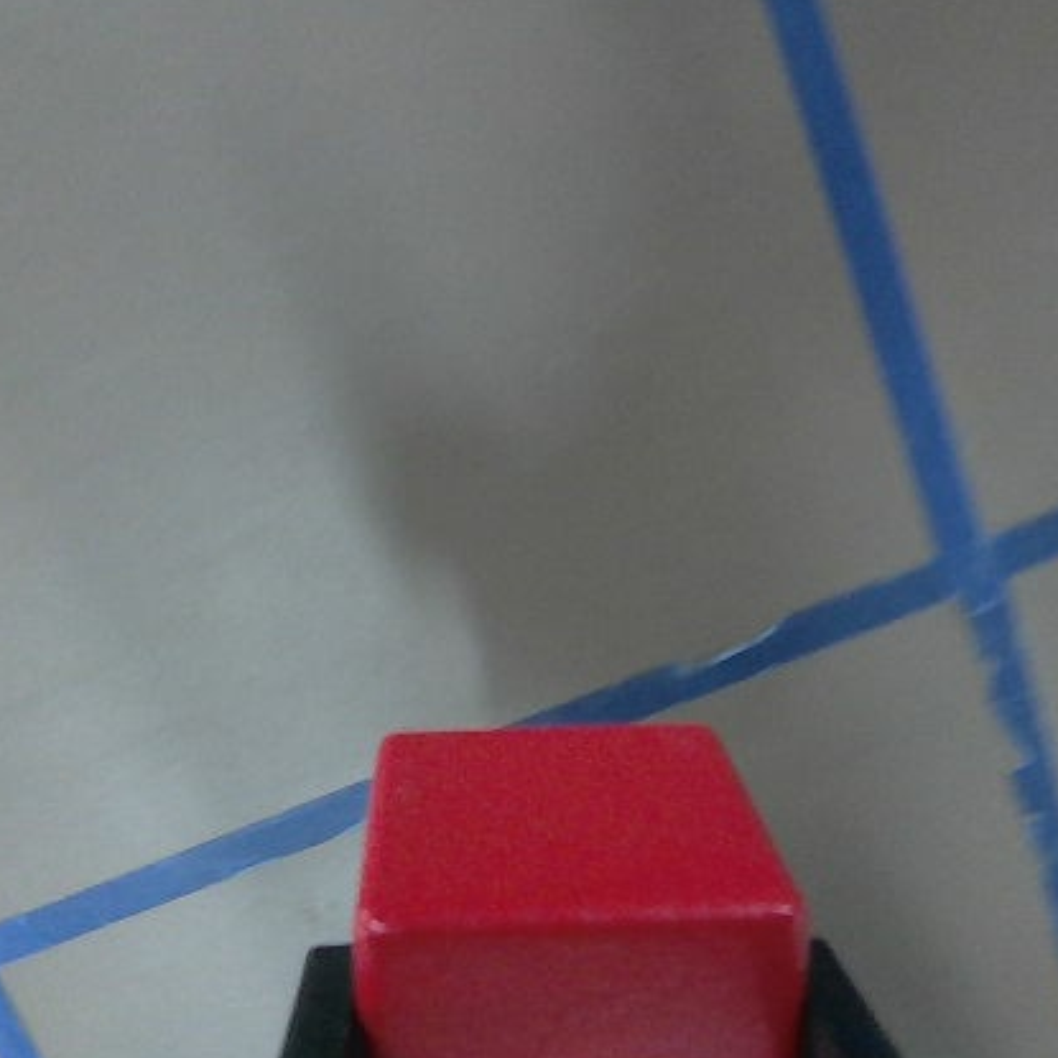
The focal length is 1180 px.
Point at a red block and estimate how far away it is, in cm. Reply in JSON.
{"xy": [582, 934], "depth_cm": 13.6}
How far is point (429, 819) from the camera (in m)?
0.157
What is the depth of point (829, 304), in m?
0.261
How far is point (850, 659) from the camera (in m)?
0.278
